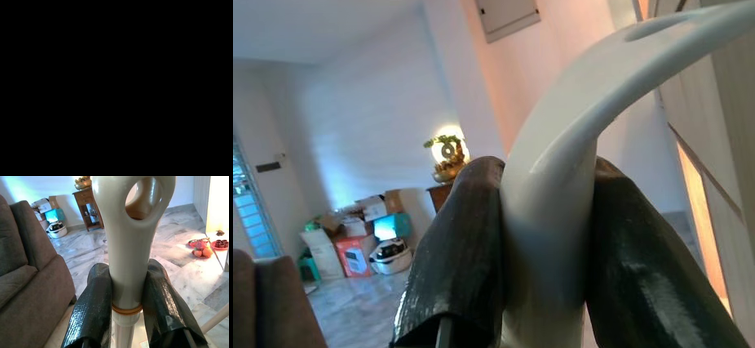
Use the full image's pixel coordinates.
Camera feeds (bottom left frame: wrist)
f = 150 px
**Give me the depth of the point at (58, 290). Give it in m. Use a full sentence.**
The camera sees the point at (58, 290) at a depth of 0.946m.

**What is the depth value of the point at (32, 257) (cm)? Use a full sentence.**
Along the camera's viewing axis, the point at (32, 257) is 83.2cm out.

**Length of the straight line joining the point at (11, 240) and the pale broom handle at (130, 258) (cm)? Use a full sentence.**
Taking depth into account, the point at (11, 240) and the pale broom handle at (130, 258) are 89.9cm apart.

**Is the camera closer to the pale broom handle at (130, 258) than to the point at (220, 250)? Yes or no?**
Yes.

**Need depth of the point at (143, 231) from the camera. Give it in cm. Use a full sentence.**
The camera sees the point at (143, 231) at a depth of 6.2cm.

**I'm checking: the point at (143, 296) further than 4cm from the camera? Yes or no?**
Yes.

